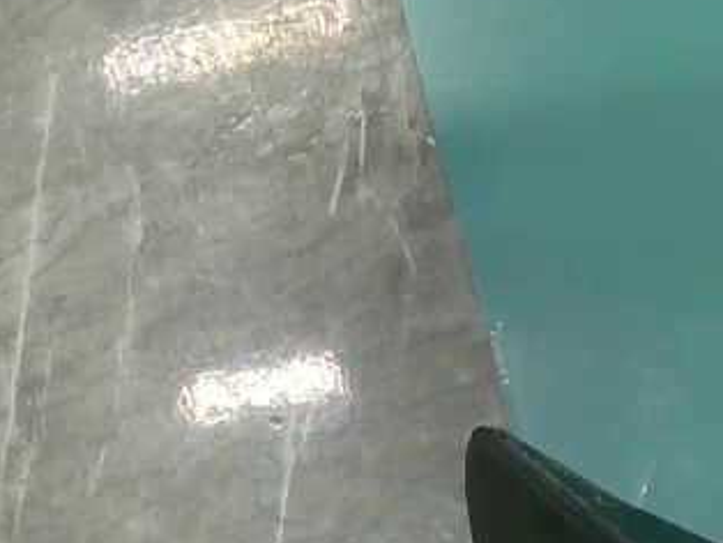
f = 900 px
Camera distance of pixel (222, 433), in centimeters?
Around 31.6 centimeters

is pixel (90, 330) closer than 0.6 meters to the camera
Yep

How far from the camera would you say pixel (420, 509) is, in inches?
Around 12.7 inches

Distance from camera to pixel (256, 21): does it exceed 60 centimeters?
Nope

